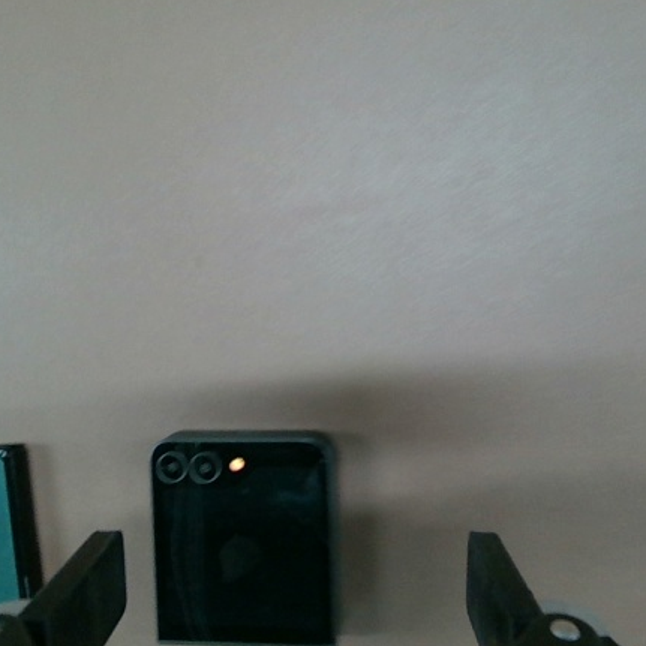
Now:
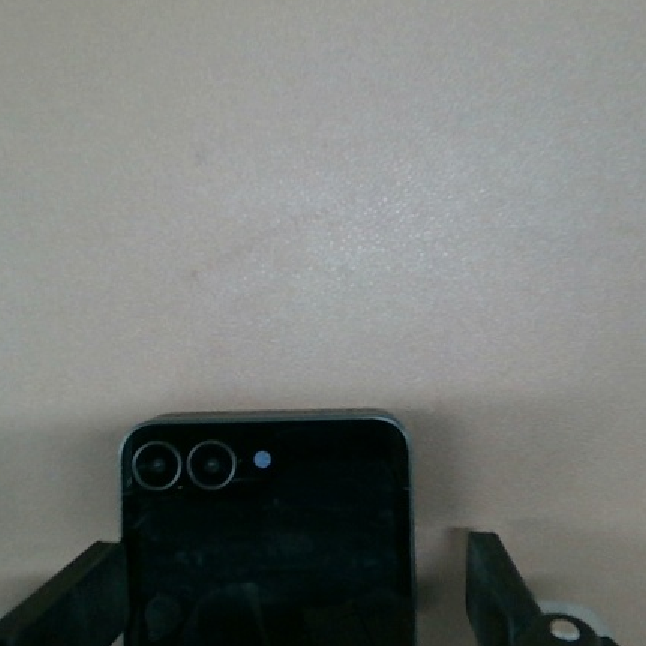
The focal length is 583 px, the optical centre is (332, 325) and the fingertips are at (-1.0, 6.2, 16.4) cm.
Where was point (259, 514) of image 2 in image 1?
[237, 497]
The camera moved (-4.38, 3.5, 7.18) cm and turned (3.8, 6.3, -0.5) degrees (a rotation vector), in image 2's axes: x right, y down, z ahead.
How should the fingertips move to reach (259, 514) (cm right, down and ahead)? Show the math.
Match in image 1: (237, 497)
Lens distortion: small
Corrected for the turn = (237, 497) rotated by (-3.8, -6.3, 0.5) degrees = (165, 544)
Shift in x = 165 − 259 = -94 px
Pixels from centre = 165 − 332 = -167 px
Depth = (focal length × move right − pixels from centre × move ahead) ÷ shift = (583 × (-4.38) − (-167) × 7.18) ÷ (-94) = (-2553.54 − (-1199.06)) ÷ (-94) = -1354.48 ÷ (-94) = 14.4 cm
Right of the camera = (x − centre x) × depth ÷ focal length = (259 − 332) × 14.4 ÷ 583 = -1.8 cm
Down from the camera = (y − centre y) × depth ÷ focal length = (514 − 325) × 14.4 ÷ 583 = 4.7 cm
Offset = (right, down, depth) − fingertips = (-1.8, 4.7, 14.4) − (-1.0, 6.2, 16.4) = (-0.8, -1.5, -2.0) cm
Between the fingers? maybe
